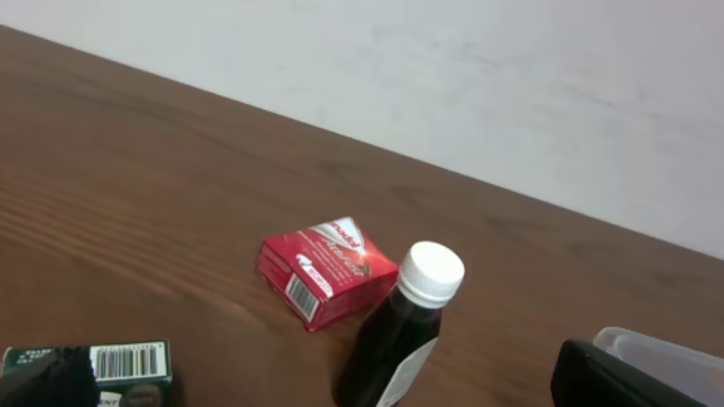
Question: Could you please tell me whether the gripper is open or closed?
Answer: It is open

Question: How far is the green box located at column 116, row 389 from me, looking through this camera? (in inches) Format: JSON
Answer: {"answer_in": 7.9}

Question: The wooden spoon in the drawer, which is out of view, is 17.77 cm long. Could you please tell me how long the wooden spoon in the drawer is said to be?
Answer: The wooden spoon is 17.77 cm long.

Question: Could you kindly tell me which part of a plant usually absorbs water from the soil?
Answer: The roots usually absorb water from the soil.

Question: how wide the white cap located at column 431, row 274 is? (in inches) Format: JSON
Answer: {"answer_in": 1.2}

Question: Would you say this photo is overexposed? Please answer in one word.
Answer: No

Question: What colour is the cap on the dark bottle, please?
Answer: White

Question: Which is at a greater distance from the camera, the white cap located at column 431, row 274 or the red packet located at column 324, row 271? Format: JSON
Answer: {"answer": "red packet"}

